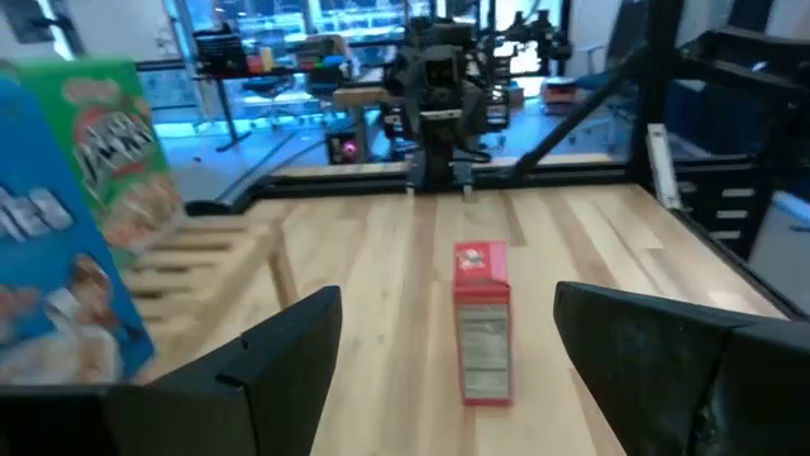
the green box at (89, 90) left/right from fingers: left: 200 mm
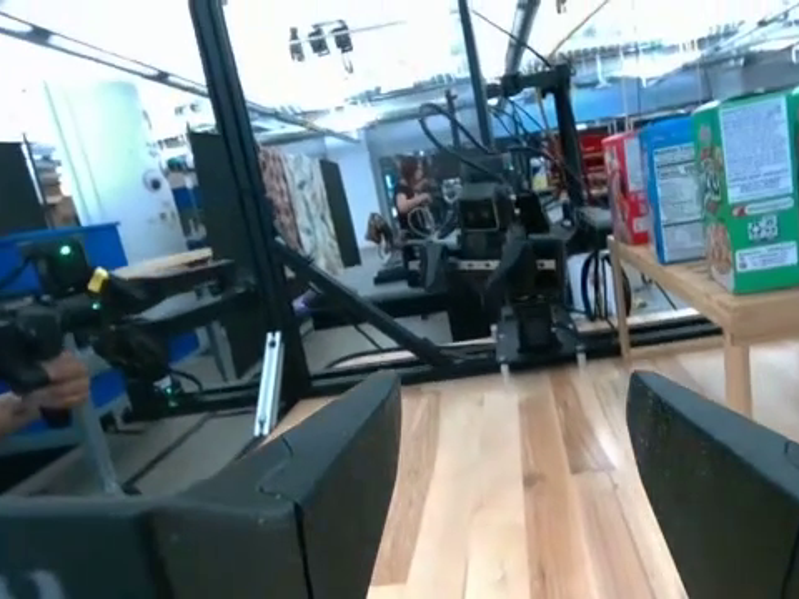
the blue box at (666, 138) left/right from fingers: right: 158 mm
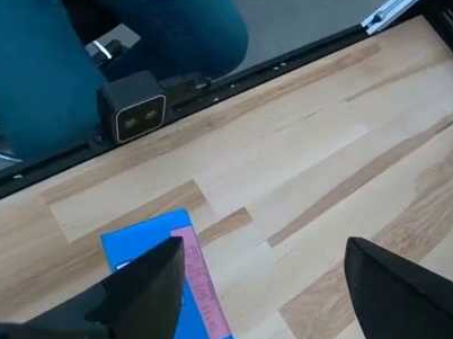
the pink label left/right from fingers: left: 29 mm
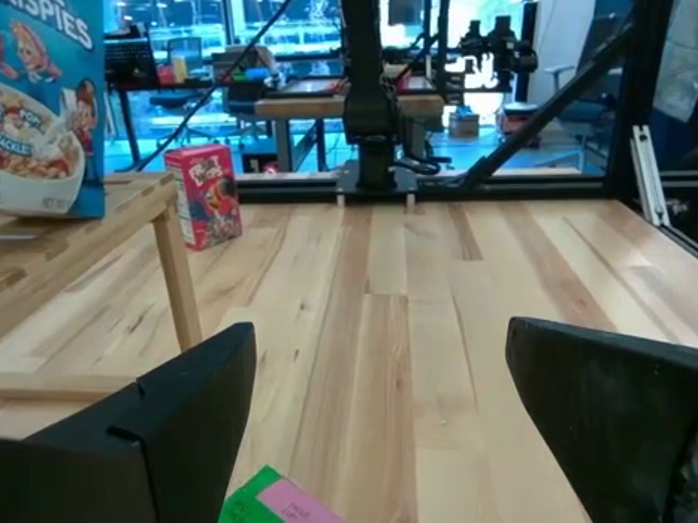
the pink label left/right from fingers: left: 26 mm
